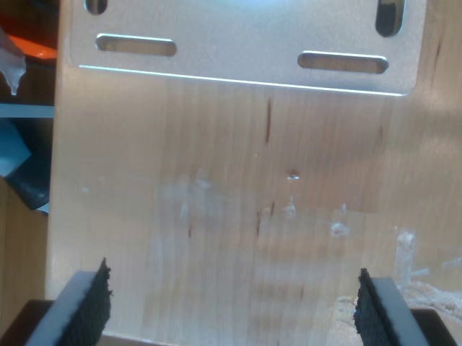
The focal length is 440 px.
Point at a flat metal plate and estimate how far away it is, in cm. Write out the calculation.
Pixel: (245, 50)
Opposite edges: (69, 48), (420, 48)
Size in the image = 420 - 69 = 351 px
Actual size: about 12.5 cm
Depth = focal length * actual size / size in the image = 440 * 12.5 / 351 = 15.7 cm
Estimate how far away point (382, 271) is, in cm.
16.5
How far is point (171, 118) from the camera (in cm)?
16.6
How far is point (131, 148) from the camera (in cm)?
17.1
